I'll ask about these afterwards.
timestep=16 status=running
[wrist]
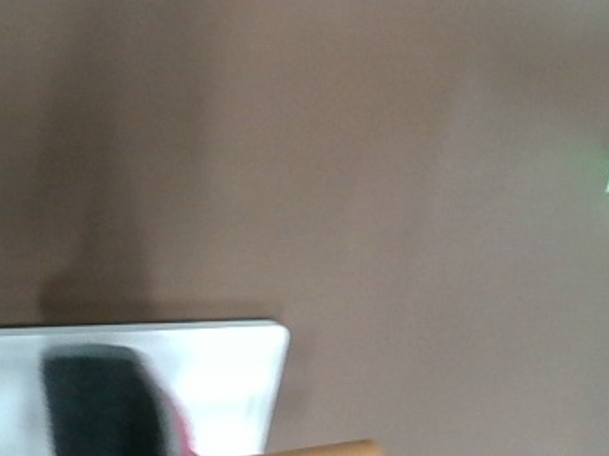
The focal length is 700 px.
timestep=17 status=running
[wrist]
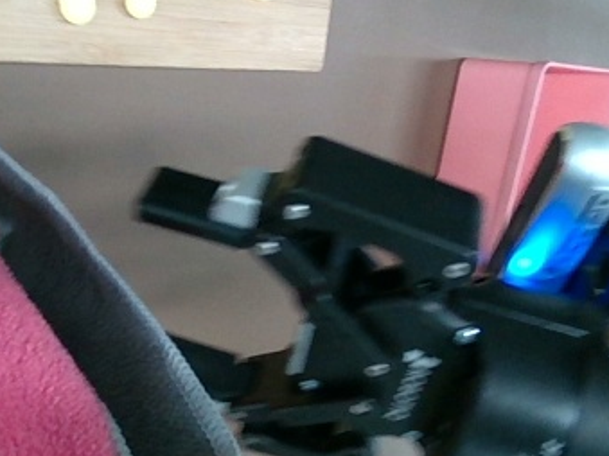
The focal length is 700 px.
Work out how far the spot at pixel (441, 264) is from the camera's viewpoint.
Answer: I'd say 25.5 centimetres.
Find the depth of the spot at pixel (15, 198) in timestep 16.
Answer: 31.5 centimetres or so.
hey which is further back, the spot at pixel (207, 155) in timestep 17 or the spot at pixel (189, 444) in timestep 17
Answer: The spot at pixel (207, 155) in timestep 17 is more distant.
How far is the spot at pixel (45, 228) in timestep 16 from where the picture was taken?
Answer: Somewhere near 32.7 centimetres.
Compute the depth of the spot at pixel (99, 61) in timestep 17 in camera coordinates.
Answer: The camera is 45.5 centimetres from the spot at pixel (99, 61) in timestep 17.
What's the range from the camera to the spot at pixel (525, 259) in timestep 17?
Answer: Its depth is about 30.0 centimetres.
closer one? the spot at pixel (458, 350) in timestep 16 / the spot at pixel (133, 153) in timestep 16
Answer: The spot at pixel (133, 153) in timestep 16 is closer.
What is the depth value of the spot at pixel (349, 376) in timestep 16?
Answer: It's roughly 47.9 centimetres from the lens.
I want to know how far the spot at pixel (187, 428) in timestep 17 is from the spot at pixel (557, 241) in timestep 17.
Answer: Somewhere around 17.2 centimetres.
